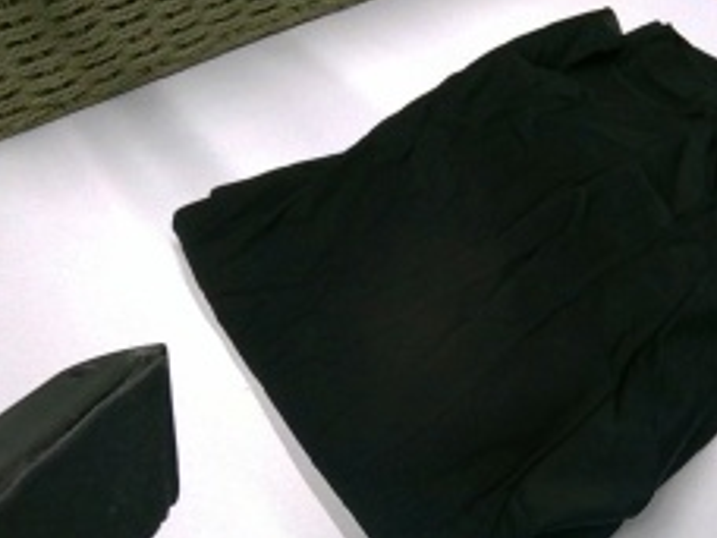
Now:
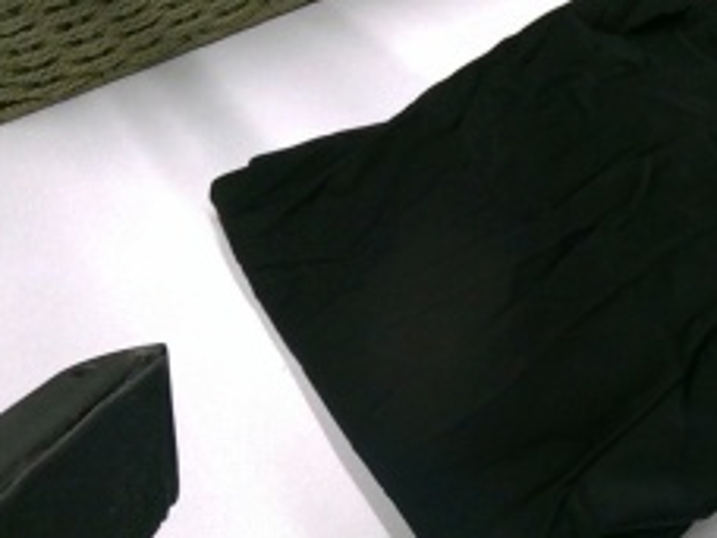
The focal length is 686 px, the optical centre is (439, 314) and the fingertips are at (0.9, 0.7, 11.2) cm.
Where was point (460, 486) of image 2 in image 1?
[411, 493]
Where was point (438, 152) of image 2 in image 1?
[391, 182]
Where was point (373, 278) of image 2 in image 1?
[330, 303]
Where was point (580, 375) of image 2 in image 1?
[520, 390]
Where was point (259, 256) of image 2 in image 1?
[221, 283]
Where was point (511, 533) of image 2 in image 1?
[457, 535]
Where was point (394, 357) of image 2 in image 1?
[350, 376]
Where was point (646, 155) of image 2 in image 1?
[582, 184]
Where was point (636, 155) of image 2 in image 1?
[574, 184]
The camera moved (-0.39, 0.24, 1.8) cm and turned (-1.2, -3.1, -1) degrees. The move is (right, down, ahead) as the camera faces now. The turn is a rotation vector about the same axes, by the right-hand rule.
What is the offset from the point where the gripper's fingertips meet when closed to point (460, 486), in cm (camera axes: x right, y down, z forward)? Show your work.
In image 1: (411, 493)
Lens distortion: small
With the camera's turn undone = (411, 493) rotated by (1.2, 3.1, 1) degrees = (445, 477)
Disparity in x = 445 − 460 = -15 px
Pixels from centre = 445 − 439 = 6 px
Depth = (focal length × move right − pixels from centre × move ahead) ÷ disparity = (686 × (-0.39) − 6 × 1.8) ÷ (-15) = (-267.54 − 10.8) ÷ (-15) = -278.34 ÷ (-15) = 18.6 cm
Right of the camera = (x − centre x) × depth ÷ focal length = (460 − 439) × 18.6 ÷ 686 = 0.6 cm
Down from the camera = (y − centre y) × depth ÷ focal length = (486 − 314) × 18.6 ÷ 686 = 4.7 cm
From the fingertips = (right, down, depth) − fingertips = (0.6, 4.7, 18.6) − (0.9, 0.7, 11.2) = (-0.3, 4.0, 7.4) cm
Would closing now pinch that exact spot? no
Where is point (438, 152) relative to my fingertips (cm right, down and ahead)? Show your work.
In image 1: (391, 182)
Lens distortion: small
With the camera's turn undone = (391, 182) rotated by (1.2, 3.1, 1) degrees = (431, 167)
Disparity in y = 167 − 152 = 15 px
Pixels from centre = 167 − 314 = -147 px
Depth = (focal length × move down − pixels from centre × move ahead) ÷ disparity = (686 × 0.24 − (-147) × 1.8) ÷ 15 = (164.64 − (-264.6)) ÷ 15 = 429.24 ÷ 15 = 28.6 cm
Right of the camera = (x − centre x) × depth ÷ focal length = (438 − 439) × 28.6 ÷ 686 = 0.0 cm
Down from the camera = (y − centre y) × depth ÷ focal length = (152 − 314) × 28.6 ÷ 686 = -6.8 cm
From the fingertips = (right, down, depth) − fingertips = (0.0, -6.8, 28.6) − (0.9, 0.7, 11.2) = (-0.9, -7.5, 17.4) cm
Would closing now pinch that exact spot? no
